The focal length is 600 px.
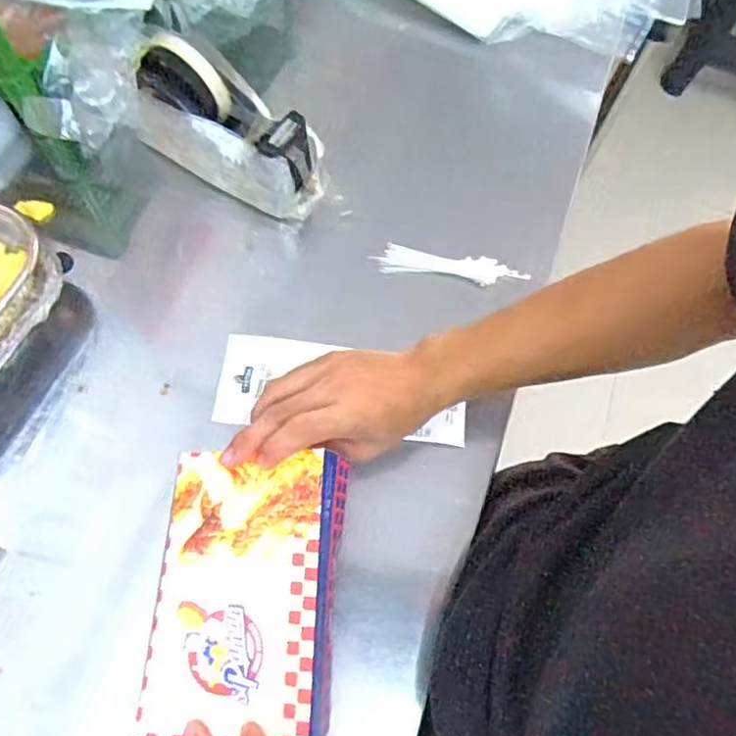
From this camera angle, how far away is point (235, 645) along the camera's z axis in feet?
1.182

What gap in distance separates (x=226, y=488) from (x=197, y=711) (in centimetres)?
13.2

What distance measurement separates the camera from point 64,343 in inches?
21.18

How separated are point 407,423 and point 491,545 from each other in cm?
11.0

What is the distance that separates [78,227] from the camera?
742 mm

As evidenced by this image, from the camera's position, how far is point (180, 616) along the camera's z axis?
37.2cm

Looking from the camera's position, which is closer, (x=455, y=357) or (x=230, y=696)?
(x=230, y=696)

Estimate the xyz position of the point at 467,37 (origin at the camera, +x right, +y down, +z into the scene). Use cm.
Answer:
(11.3, -37.3, 67.7)

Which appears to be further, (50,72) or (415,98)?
(415,98)

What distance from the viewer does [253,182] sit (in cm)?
54.0

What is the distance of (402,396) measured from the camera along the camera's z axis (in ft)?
1.382

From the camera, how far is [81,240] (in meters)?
0.754

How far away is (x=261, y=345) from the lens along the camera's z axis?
51.0 centimetres

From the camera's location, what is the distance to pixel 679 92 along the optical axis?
1.893 meters

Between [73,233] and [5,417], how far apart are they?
32.8 cm

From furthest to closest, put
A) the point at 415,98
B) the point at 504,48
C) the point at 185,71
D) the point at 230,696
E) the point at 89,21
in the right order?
the point at 415,98
the point at 504,48
the point at 89,21
the point at 185,71
the point at 230,696

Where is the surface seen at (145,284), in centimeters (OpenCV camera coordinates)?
(-30.9, -11.5, 82.5)

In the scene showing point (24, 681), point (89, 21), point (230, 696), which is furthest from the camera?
point (89, 21)

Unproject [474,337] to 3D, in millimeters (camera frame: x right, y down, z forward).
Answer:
(79, -22, 442)

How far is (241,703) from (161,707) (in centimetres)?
5.1

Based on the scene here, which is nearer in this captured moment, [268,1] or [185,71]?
[185,71]

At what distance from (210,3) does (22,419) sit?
48.5 cm
